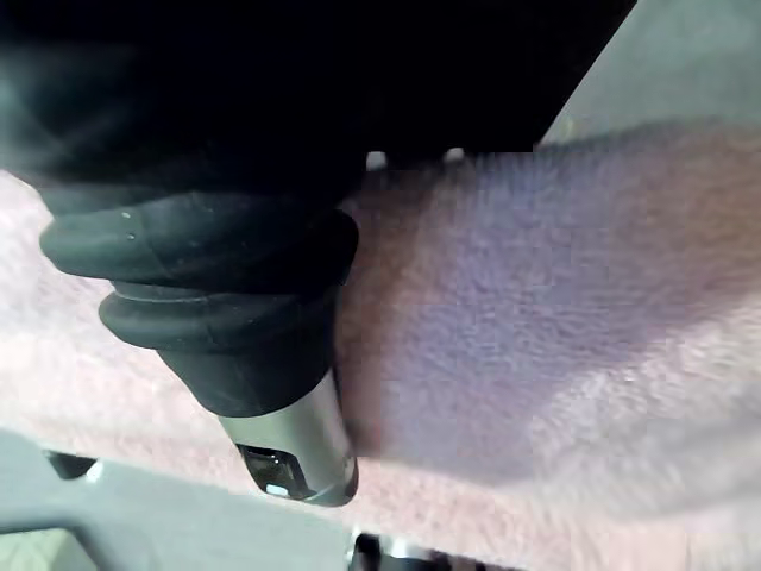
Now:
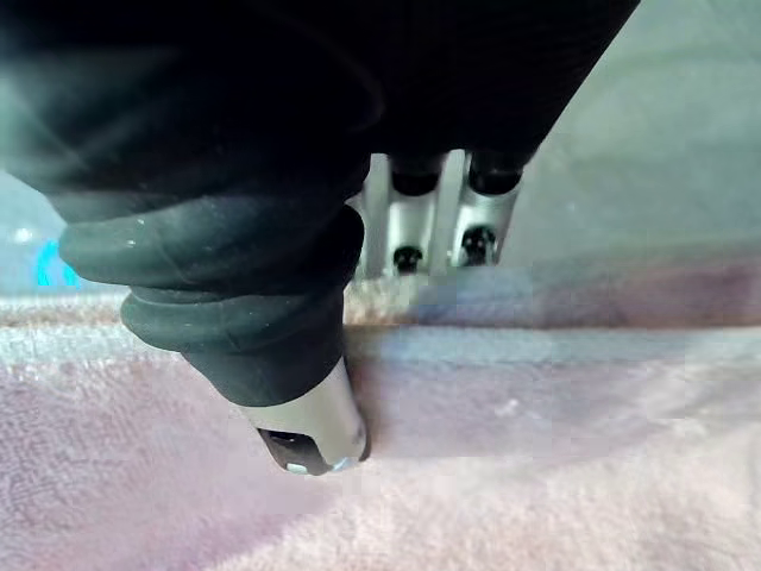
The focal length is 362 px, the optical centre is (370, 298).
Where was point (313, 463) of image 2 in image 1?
on the gripper
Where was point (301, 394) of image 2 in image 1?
on the gripper
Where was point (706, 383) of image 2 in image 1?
out of view
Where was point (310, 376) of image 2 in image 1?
on the gripper
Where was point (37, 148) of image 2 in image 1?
on the gripper
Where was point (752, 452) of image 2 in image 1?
out of view
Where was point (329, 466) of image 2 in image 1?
on the gripper
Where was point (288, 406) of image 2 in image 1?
on the gripper
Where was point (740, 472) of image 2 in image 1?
out of view
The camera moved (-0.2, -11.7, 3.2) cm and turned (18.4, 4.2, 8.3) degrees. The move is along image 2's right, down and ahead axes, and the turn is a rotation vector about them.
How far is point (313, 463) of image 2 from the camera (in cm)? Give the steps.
Same point in image 1: it moves with the camera, so can't triangulate
Estimated depth ≈ 9.9 cm
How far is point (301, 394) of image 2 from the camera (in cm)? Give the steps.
Same point in image 1: it moves with the camera, so can't triangulate
Estimated depth ≈ 7.4 cm
